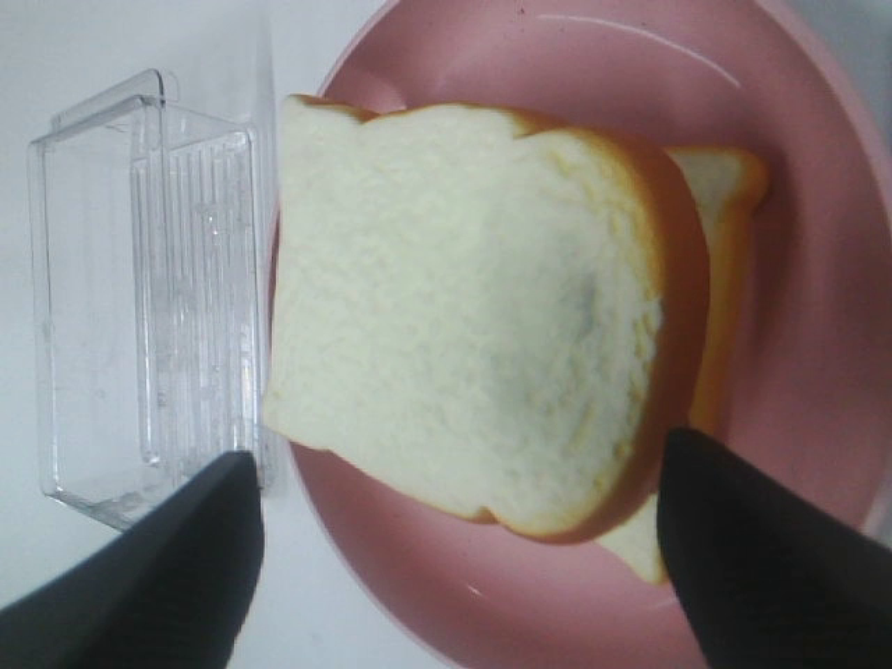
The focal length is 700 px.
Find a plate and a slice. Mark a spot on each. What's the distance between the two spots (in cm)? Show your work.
Plate: pixel (683, 70), depth: about 17.3 cm
Slice: pixel (494, 278), depth: about 15.7 cm
Offset in the image plane: about 7.0 cm
Depth offset = 17.3 - 15.7 = 1.6 cm
Total distance = sqrt(offset in the image plane^2 + depth offset^2) = sqrt(7.0^2 + 1.6^2) = 7.2 cm
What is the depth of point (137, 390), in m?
0.397
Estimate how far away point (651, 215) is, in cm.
13.4
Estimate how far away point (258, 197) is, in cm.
31.0
